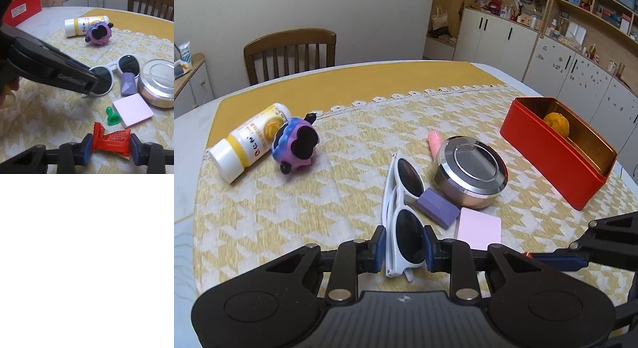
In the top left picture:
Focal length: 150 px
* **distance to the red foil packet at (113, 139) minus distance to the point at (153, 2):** -31.1 inches
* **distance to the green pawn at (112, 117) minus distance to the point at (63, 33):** -8.1 inches
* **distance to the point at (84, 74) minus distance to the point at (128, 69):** -4.1 inches
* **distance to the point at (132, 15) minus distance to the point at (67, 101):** 10.0 inches
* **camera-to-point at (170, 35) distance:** 14.2 inches
